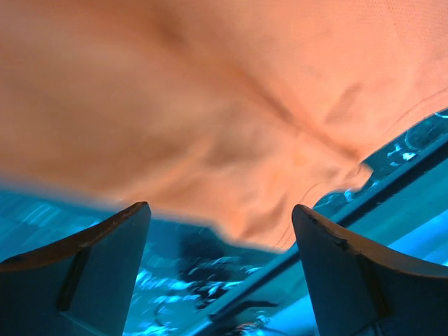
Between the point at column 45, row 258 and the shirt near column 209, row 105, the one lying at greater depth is the shirt near column 209, row 105.
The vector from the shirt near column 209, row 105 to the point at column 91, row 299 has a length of 102 millimetres.
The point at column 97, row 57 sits 120 millimetres from the camera.
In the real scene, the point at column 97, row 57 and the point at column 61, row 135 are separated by 46 millimetres, point to point.
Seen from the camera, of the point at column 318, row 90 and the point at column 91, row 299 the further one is the point at column 318, row 90.
